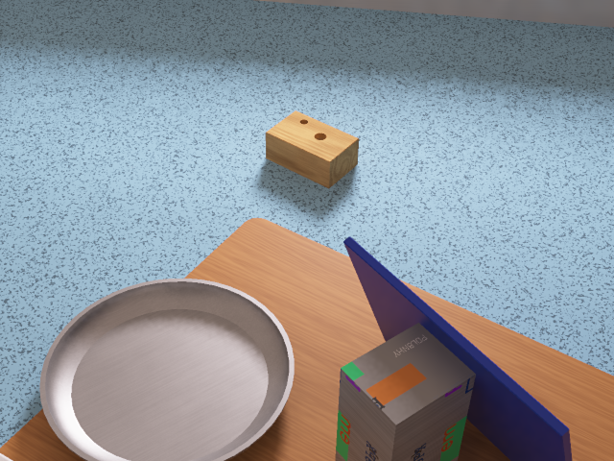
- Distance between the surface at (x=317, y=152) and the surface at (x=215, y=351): 19.4 cm
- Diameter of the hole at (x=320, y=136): 1.0 cm
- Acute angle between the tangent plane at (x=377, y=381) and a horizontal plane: 0 degrees
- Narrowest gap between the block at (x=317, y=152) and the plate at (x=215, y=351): 14.2 cm
